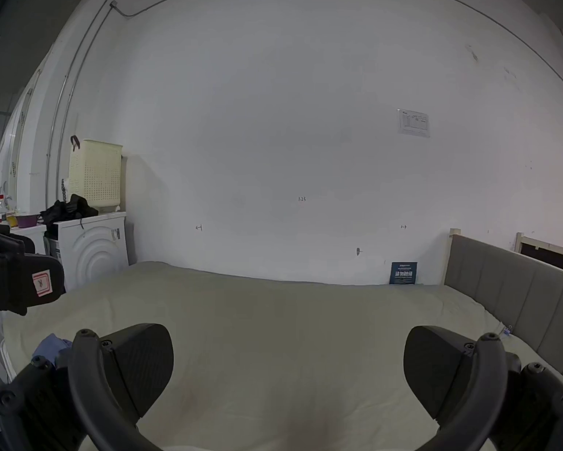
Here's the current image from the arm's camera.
Comparing how far the spot at pixel (181, 244) and the spot at pixel (441, 240) are from the camera, the farther is the spot at pixel (181, 244).
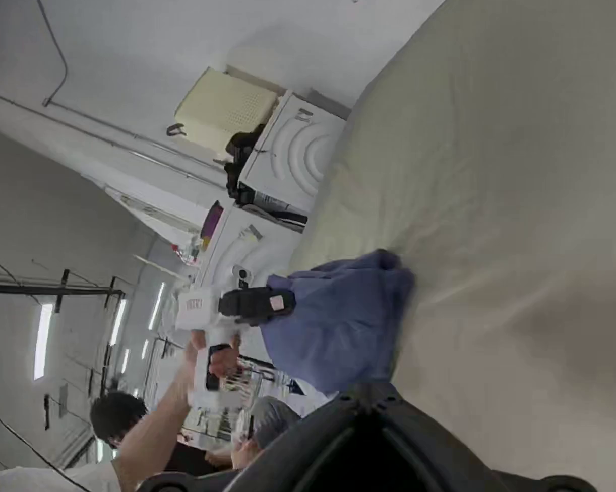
Comparing how far the spot at pixel (254, 61) and the spot at pixel (439, 17) are from the camera, the farther is the spot at pixel (254, 61).
